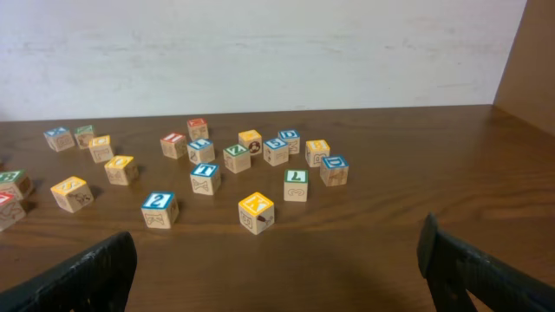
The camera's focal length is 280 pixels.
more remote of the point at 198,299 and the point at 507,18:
point at 507,18
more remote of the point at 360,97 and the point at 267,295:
point at 360,97
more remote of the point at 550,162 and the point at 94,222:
point at 550,162
